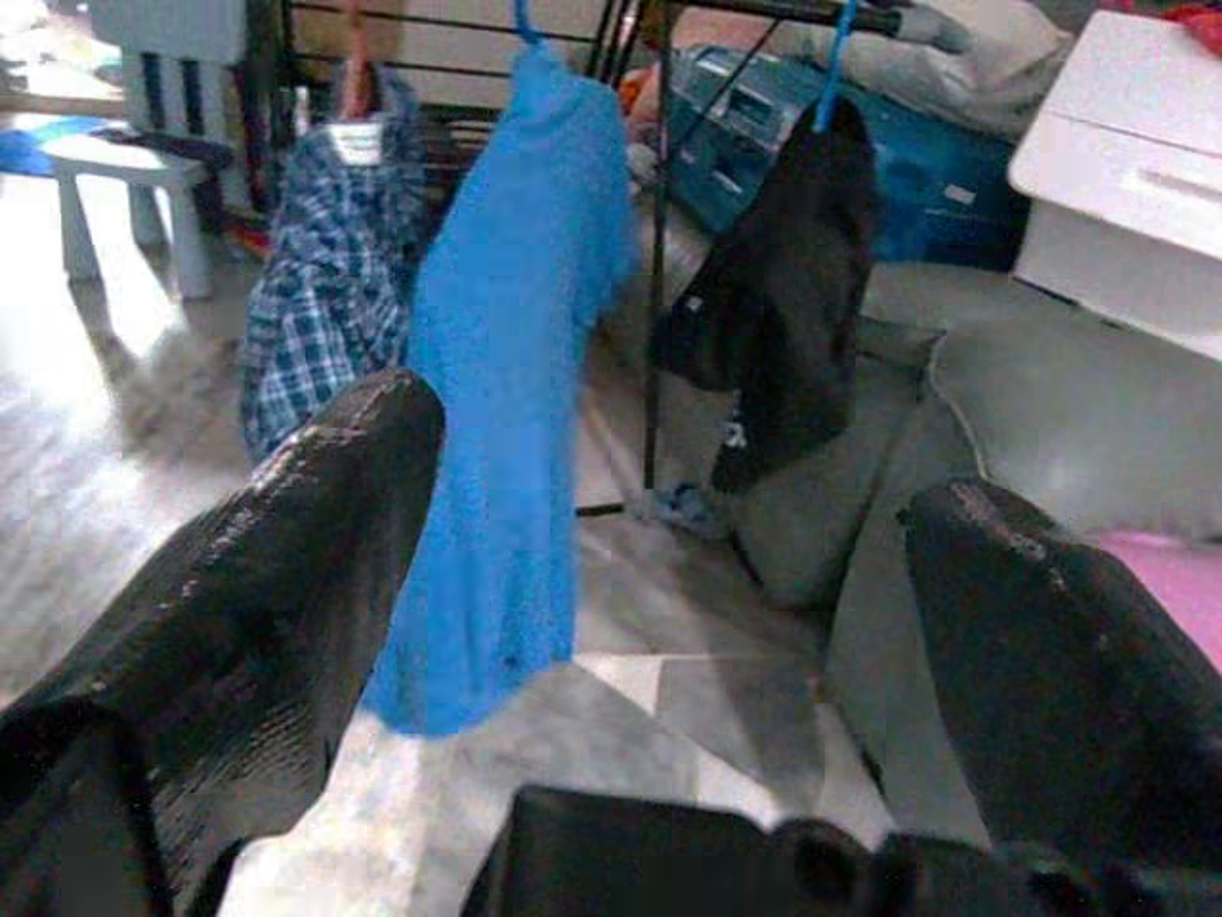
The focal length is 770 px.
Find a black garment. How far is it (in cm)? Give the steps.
Location: (783, 308)
Endpoints: (691, 283), (859, 306)
Size in the image = √((859 - 691)² + (306 - 283)²) = 170 px
True size ≈ 14.7 cm
Depth = focal length · true size / size in the image = 770 · 14.7 / 170 = 66.6 cm
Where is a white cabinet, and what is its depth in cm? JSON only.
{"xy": [1127, 155], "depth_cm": 80.3}
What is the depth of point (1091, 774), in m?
0.068
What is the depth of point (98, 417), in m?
1.315
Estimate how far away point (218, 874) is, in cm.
6.6
